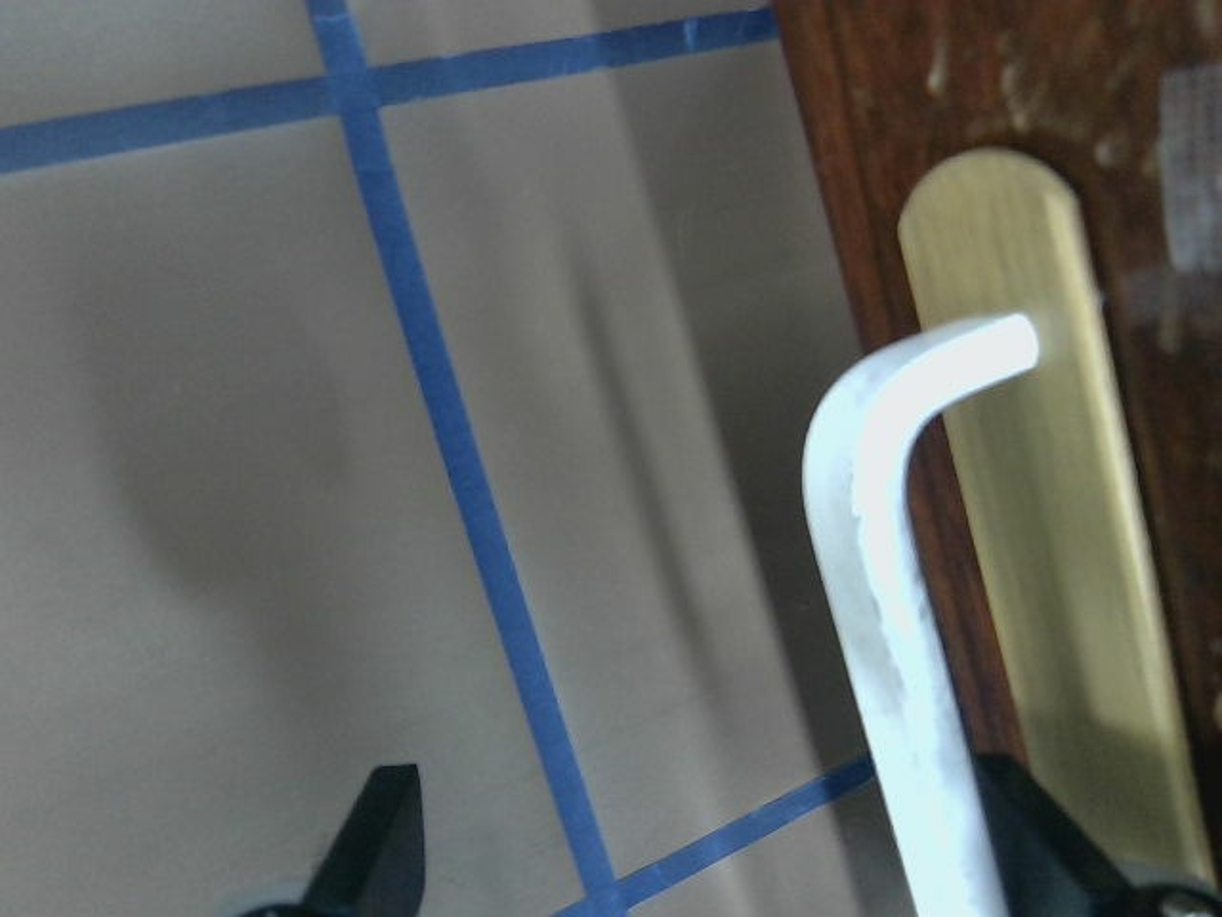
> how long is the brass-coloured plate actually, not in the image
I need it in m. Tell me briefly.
The maximum extent of the brass-coloured plate is roughly 0.127 m.
